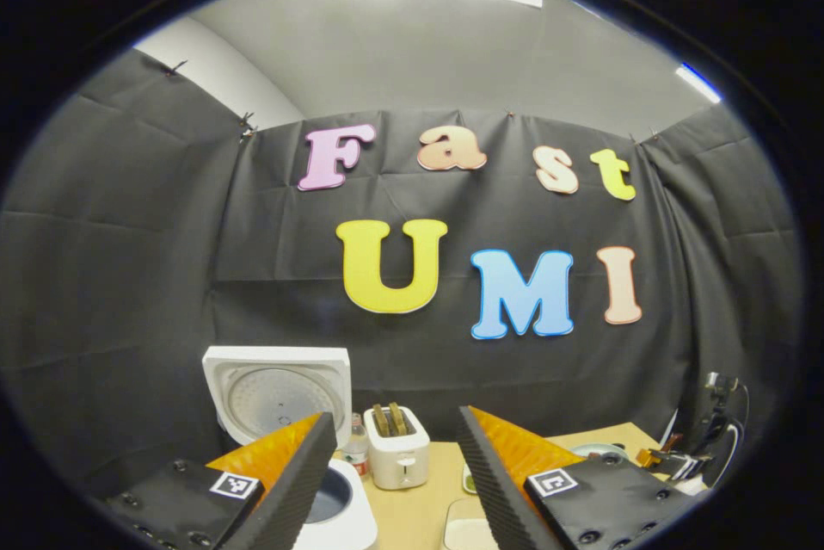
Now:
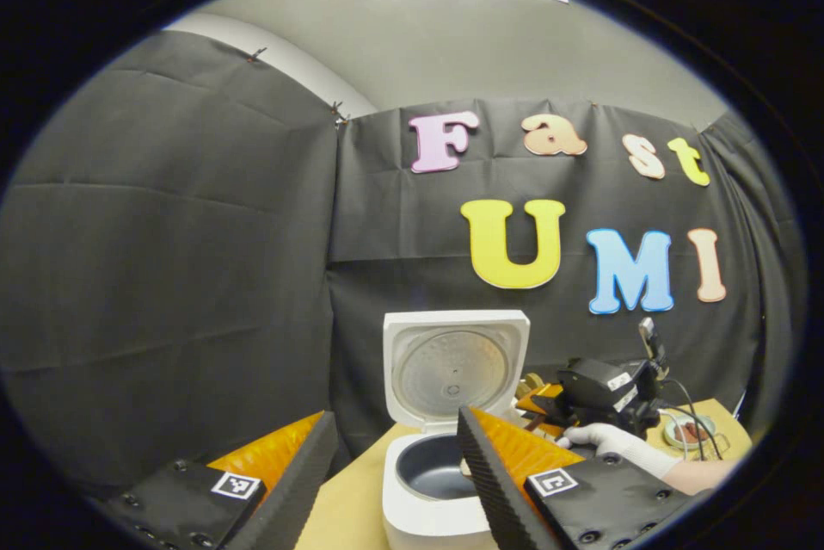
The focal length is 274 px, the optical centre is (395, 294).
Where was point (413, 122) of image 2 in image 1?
[310, 136]
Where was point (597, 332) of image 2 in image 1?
[481, 358]
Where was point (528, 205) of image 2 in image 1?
[407, 225]
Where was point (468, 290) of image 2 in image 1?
[343, 313]
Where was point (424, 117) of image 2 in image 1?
[322, 131]
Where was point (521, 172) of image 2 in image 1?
[407, 189]
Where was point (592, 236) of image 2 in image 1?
[477, 257]
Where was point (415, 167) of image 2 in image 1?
[301, 184]
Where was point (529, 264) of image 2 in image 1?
[404, 288]
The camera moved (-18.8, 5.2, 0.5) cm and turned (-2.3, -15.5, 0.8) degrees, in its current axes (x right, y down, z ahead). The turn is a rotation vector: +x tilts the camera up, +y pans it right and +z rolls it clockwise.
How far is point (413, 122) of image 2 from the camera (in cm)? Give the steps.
In image 1: (310, 136)
Lens distortion: too large to triangulate
Estimated depth: about 97.5 cm
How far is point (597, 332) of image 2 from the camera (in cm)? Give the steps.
In image 1: (481, 358)
Lens distortion: too large to triangulate
Estimated depth: about 74.9 cm
